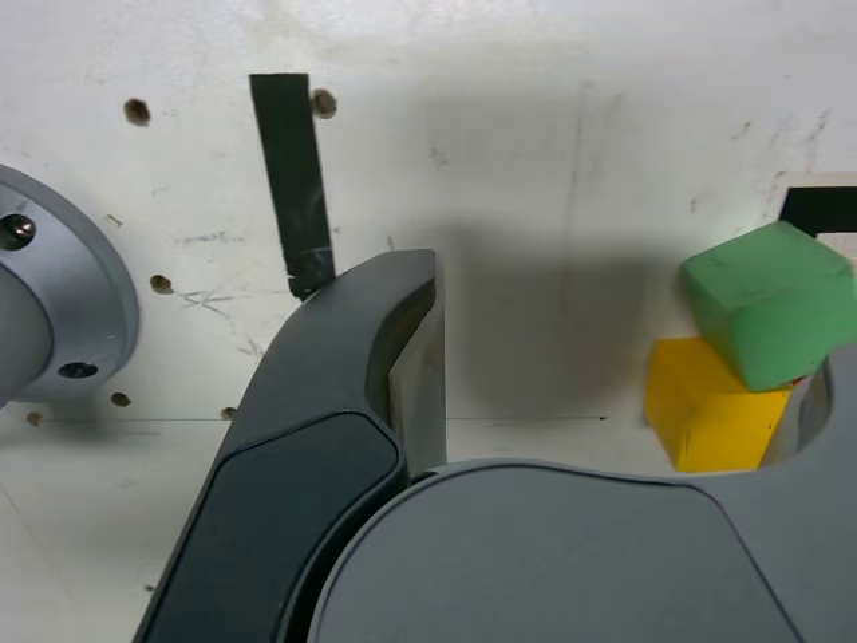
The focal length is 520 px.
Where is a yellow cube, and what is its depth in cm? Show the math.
Position in the image: (703, 409)
Edge pixels: (677, 468), (726, 364)
Size in pixels = sqrt((726 - 677)^2 + (468 - 364)^2) = 115 px
Physical size: about 4.7 cm
Distance = focal length * physical size / size in pixels = 520 * 4.7 / 115 = 21.3 cm
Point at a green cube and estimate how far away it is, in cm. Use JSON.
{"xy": [770, 302], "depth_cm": 17.4}
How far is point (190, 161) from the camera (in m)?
0.186
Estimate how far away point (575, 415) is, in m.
0.250
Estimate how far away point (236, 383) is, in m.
0.238
